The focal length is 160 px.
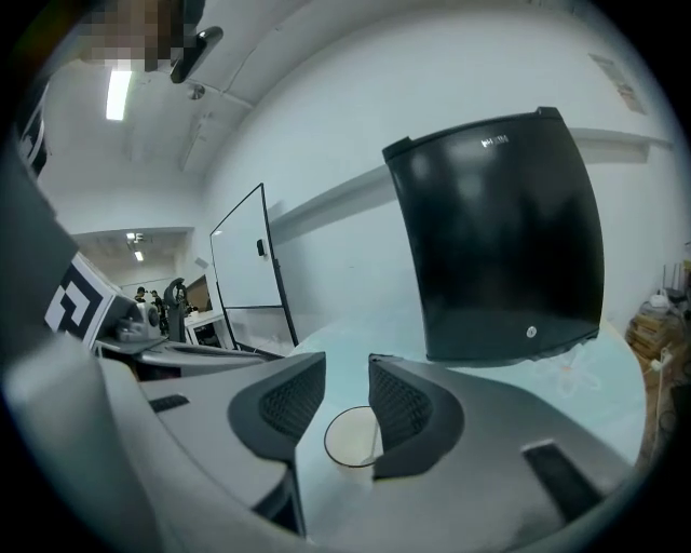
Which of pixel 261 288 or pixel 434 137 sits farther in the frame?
pixel 261 288

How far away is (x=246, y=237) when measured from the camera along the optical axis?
1.132 meters

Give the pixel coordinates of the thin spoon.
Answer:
(376, 429)

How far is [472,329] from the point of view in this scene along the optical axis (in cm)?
25.1

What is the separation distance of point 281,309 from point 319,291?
1.798 feet

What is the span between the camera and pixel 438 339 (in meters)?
0.289

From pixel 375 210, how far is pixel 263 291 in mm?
945

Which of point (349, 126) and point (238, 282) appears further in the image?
point (238, 282)

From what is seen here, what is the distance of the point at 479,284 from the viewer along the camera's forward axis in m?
0.235

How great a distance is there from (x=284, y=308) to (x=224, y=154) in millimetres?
2273

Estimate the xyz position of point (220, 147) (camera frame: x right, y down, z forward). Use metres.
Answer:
(-1.816, -1.835, 1.639)

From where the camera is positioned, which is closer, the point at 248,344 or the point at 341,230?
the point at 341,230

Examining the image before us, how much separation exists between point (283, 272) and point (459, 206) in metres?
1.419

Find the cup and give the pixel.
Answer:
(351, 437)

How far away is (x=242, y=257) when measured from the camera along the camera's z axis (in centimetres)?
120.8

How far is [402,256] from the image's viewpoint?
0.913 meters

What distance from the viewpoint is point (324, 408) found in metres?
0.265

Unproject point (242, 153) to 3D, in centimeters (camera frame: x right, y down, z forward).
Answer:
(-112.6, -130.3, 134.4)

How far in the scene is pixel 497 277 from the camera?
0.217 m
